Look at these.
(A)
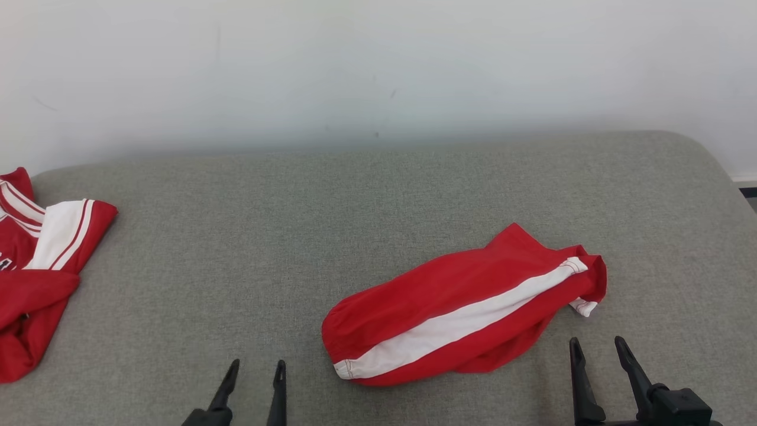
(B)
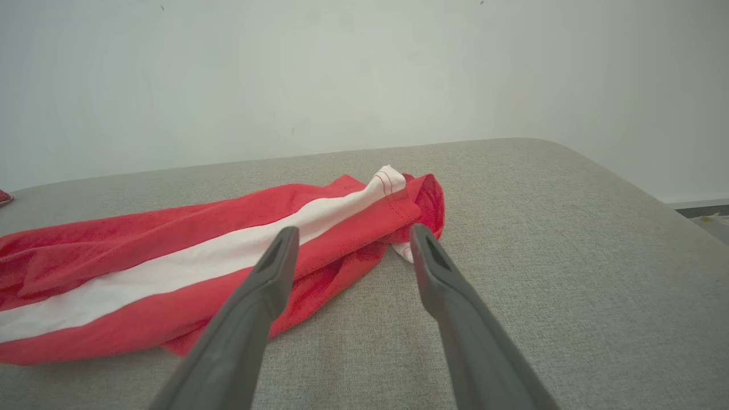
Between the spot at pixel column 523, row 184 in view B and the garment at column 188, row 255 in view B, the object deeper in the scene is the spot at pixel column 523, row 184 in view B.
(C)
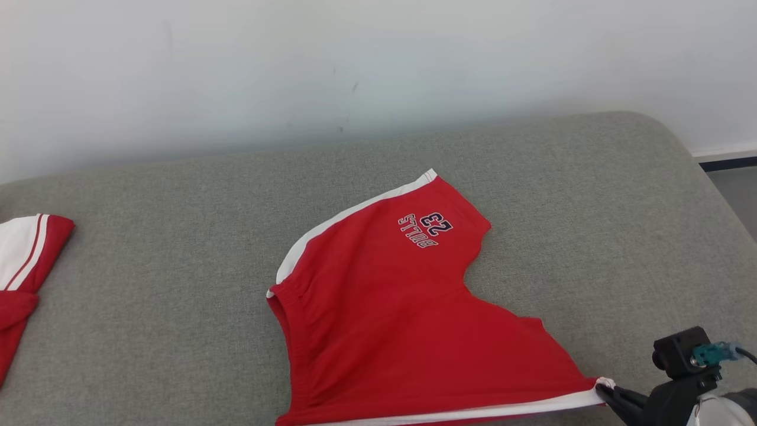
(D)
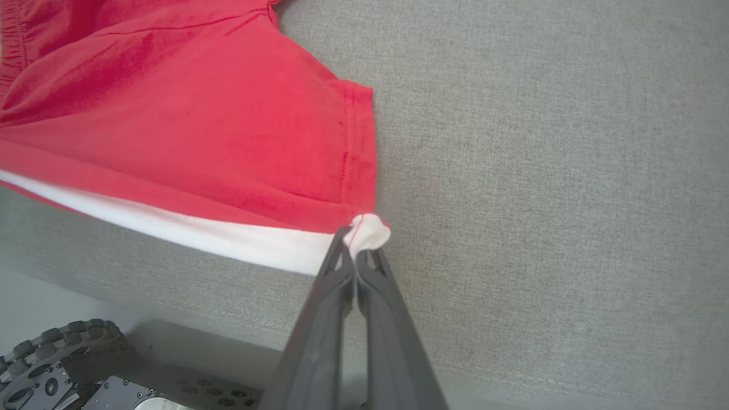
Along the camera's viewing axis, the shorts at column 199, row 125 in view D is 19 centimeters out.
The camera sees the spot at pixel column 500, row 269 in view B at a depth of 23 centimeters.
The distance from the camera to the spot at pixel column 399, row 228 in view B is 23 centimeters.
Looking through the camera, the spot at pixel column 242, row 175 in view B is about 41 centimeters away.
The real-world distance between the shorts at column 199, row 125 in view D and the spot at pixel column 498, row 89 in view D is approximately 21 centimeters.
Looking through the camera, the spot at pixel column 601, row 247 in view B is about 24 centimeters away.
